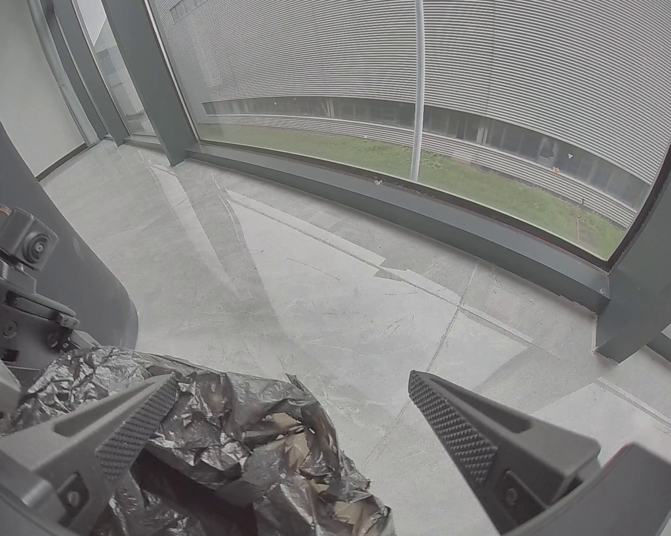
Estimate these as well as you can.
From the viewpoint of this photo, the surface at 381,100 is 45.2 cm away.
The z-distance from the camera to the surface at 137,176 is 89.1 cm.
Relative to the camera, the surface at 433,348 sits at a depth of 34.3 cm.
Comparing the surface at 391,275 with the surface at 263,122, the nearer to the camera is the surface at 391,275.
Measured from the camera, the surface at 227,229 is 55.3 cm away.
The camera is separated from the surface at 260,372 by 34.2 cm.
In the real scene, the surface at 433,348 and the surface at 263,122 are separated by 75.1 cm, point to point.
